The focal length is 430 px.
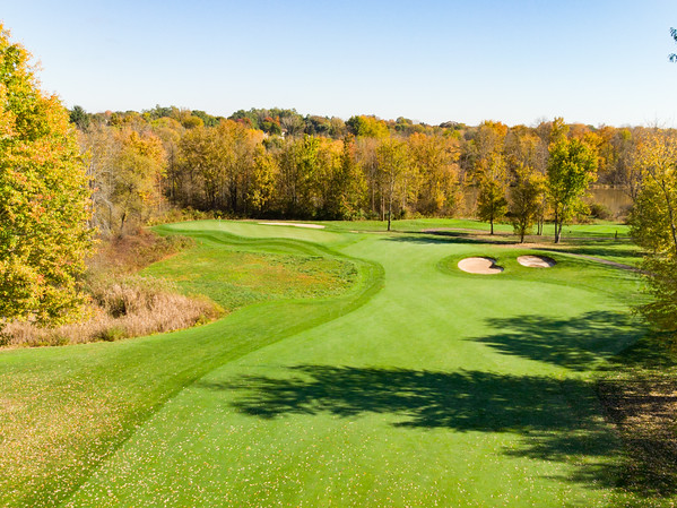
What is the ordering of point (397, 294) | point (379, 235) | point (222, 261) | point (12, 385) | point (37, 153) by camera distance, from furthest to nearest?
1. point (379, 235)
2. point (222, 261)
3. point (397, 294)
4. point (12, 385)
5. point (37, 153)

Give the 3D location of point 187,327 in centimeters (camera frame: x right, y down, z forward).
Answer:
(-675, 330, 2028)

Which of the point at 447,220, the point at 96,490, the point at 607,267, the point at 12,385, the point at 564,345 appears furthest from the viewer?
the point at 447,220

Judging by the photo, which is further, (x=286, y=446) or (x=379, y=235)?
(x=379, y=235)

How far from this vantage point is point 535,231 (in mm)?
51869

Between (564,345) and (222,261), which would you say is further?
(222,261)

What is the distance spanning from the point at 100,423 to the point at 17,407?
252cm

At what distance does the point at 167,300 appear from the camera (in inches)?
879

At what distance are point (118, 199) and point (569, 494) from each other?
51.5 metres

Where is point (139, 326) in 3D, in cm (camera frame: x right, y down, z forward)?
(-857, 314, 1977)

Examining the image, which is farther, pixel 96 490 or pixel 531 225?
pixel 531 225

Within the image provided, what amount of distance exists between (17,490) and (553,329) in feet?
56.6

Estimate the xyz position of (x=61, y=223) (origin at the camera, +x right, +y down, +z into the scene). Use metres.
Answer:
(-6.82, -0.76, 11.44)

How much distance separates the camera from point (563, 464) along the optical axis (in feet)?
28.4

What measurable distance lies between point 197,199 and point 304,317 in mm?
62040

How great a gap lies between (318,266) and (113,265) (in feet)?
51.2

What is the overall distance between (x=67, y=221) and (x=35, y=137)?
2.15 metres

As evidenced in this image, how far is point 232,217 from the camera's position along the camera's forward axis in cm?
6993

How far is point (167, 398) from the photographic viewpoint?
1196cm

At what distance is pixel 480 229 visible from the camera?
5186 centimetres

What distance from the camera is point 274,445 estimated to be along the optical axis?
972 cm

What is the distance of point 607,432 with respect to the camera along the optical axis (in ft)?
32.4

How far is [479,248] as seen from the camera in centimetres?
3603
